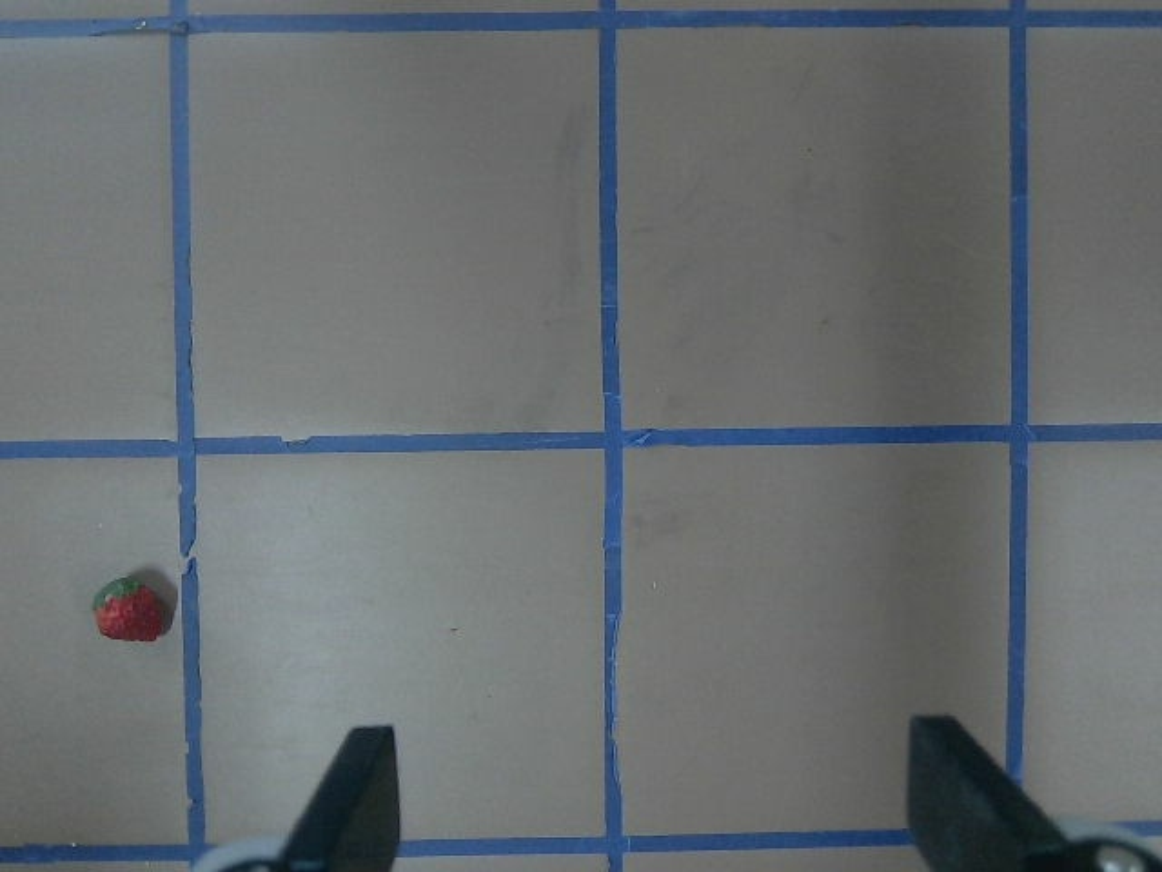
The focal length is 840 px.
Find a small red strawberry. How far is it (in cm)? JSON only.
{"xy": [128, 609], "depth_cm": 46.3}
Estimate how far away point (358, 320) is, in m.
0.482
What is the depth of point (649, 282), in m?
0.486
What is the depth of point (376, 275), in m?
0.482
